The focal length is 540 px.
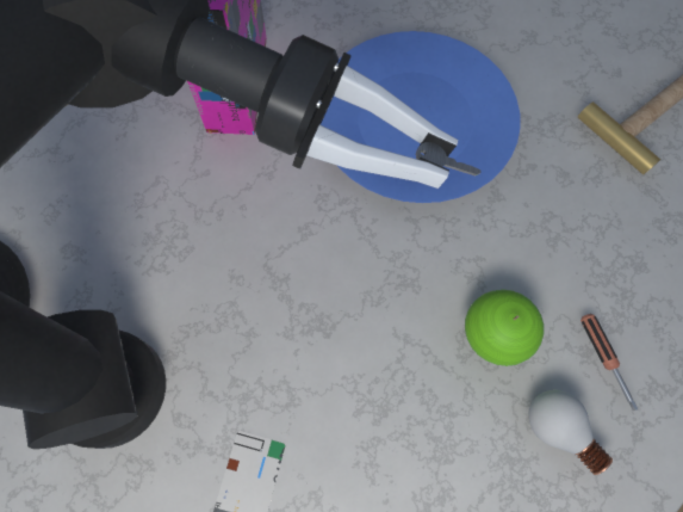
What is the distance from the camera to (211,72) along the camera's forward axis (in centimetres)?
33.8

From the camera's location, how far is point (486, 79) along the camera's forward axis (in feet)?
2.401

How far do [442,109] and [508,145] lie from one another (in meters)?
0.101

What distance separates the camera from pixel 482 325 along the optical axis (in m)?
0.566

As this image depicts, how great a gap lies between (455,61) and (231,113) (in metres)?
0.317

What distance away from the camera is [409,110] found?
0.370 metres

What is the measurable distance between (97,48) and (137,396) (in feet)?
1.217

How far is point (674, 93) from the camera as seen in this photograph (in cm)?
71.7

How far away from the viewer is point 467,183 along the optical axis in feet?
2.213

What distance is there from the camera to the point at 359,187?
689 mm

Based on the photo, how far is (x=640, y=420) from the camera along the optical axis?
0.599 meters

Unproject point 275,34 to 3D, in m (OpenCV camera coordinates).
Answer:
(-0.095, -0.321, 0.773)

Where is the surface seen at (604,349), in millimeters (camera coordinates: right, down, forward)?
(288, 101, 608)
